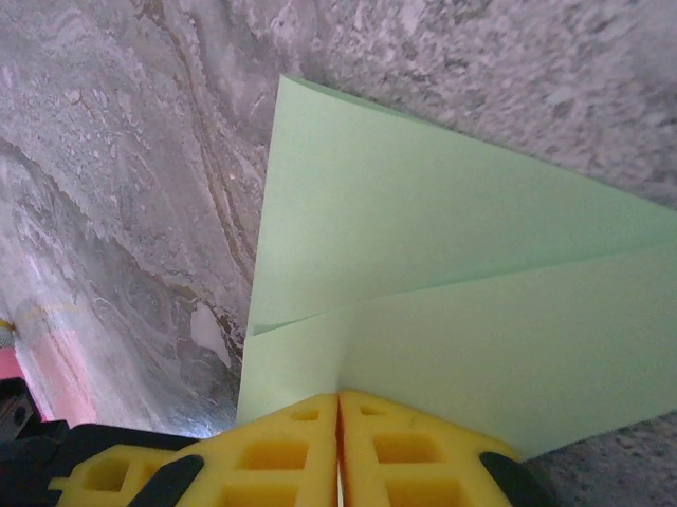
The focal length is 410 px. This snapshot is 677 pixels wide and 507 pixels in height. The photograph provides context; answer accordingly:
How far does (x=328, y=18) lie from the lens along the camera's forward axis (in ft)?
0.236

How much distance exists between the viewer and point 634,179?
0.161 feet

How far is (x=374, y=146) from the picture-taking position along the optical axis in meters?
0.072

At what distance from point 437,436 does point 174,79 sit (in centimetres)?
10.5

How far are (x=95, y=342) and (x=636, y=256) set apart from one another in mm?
233

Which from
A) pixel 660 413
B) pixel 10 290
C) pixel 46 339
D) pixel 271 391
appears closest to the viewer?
pixel 660 413

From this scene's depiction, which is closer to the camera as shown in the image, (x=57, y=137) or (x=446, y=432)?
(x=446, y=432)

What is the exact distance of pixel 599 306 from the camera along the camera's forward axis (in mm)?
56

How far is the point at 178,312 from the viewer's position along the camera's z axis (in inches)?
5.48

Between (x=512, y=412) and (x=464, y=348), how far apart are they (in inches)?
0.50

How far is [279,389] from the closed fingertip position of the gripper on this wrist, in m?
0.024

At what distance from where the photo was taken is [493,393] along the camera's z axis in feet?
0.228

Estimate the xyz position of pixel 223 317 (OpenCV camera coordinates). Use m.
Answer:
(-0.034, 0.018, 0.120)

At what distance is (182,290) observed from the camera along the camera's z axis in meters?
0.133

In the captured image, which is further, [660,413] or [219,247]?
[219,247]

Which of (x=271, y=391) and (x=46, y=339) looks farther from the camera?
(x=46, y=339)

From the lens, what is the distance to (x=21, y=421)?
5.39 inches

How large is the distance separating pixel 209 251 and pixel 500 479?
0.090 metres

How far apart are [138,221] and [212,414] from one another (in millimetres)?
72

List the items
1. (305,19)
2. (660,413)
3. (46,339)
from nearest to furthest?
(660,413)
(305,19)
(46,339)

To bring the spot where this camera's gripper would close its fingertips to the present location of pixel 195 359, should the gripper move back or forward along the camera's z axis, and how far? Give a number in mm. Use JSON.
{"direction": "forward", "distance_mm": 46}

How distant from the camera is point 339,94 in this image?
7.4 cm

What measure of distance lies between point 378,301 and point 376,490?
0.035 meters

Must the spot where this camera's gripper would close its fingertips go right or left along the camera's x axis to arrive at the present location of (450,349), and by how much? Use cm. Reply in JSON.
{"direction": "right", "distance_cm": 1.8}

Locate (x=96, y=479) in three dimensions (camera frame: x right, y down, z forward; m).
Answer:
(-0.067, 0.062, 0.112)

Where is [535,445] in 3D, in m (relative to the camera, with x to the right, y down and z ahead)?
(0.032, 0.031, 0.066)

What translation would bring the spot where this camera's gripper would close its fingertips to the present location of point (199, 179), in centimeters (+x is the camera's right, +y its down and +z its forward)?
(-3.9, -5.6, 1.7)
